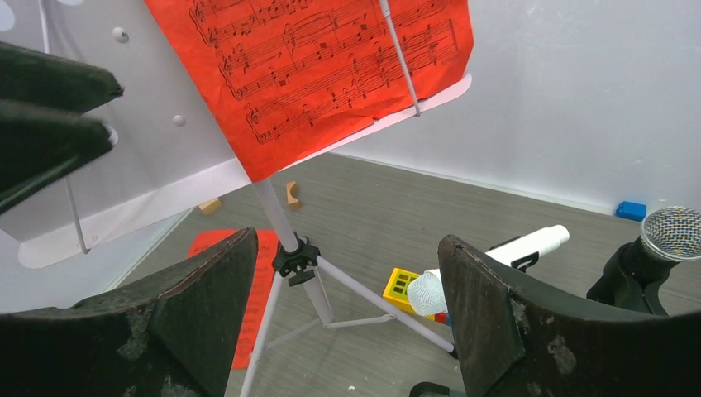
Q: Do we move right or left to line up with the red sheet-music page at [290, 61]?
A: Left.
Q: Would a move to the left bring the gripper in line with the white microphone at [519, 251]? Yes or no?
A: No.
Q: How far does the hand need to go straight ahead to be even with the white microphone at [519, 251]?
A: 5.7 in.
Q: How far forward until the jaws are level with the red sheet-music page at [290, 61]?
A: 6.0 in.
